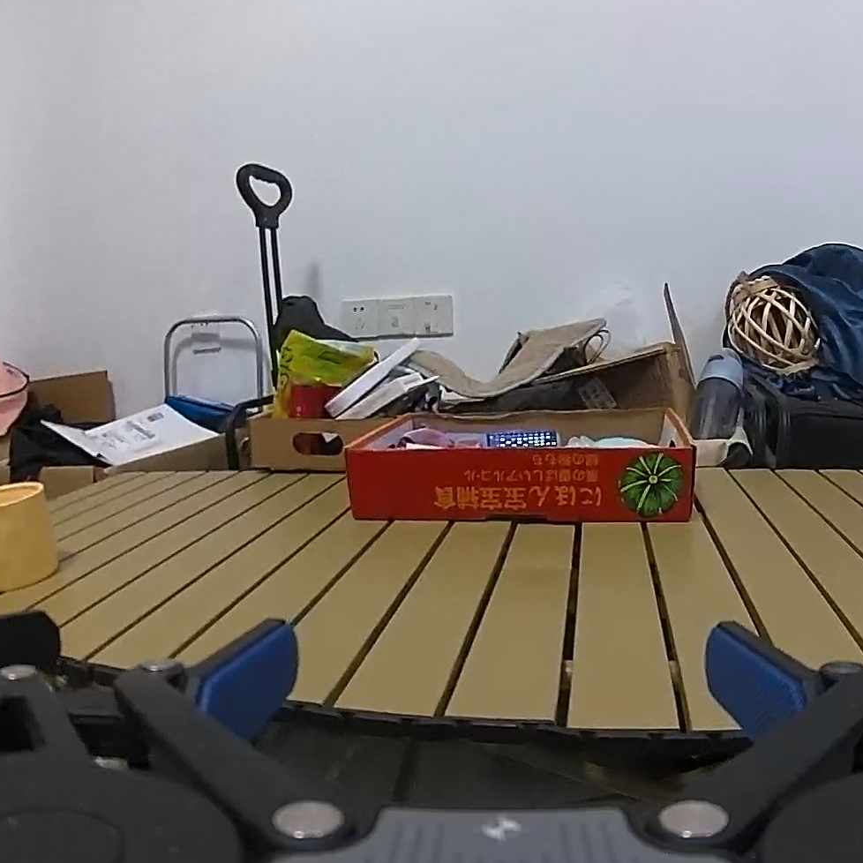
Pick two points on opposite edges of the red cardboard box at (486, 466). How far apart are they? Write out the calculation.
Actual size ≈ 32.4 cm
Endpoints: (346, 468), (694, 464)
Apparent size = sqrt((694 - 346)^2 + (468 - 464)^2) = 348 px
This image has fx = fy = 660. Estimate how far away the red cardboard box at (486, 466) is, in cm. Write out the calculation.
Depth = focal length * actual size / apparent size = 660 * 32.4 / 348 = 61.4 cm
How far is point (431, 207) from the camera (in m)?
1.345
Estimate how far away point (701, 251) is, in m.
1.273
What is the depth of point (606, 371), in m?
0.992
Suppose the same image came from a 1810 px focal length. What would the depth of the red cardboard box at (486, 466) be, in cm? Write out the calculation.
Depth = focal length * actual size / apparent size = 1810 * 32.4 / 348 = 168.5 cm
